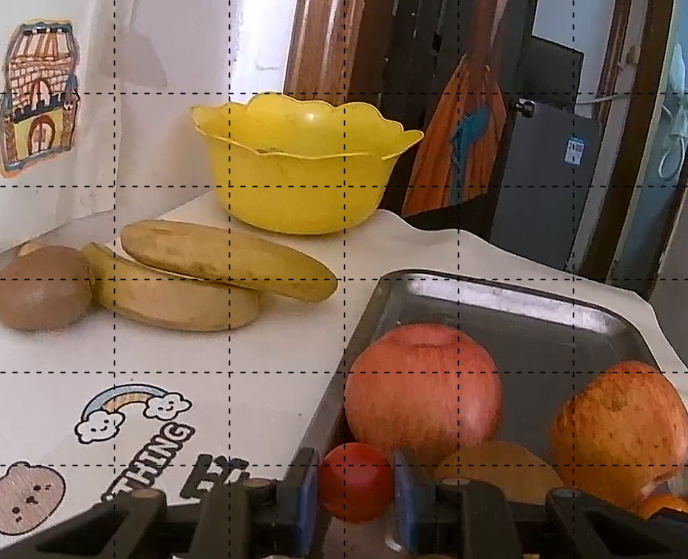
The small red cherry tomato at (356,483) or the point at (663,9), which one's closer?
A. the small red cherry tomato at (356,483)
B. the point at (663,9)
A. the small red cherry tomato at (356,483)
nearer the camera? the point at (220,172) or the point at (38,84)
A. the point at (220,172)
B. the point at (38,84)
B. the point at (38,84)
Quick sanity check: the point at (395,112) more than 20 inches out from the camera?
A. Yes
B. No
A. Yes
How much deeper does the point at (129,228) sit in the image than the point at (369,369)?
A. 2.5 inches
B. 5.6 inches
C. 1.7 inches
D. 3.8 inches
D. 3.8 inches
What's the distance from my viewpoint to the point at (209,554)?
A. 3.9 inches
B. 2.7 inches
B. 2.7 inches
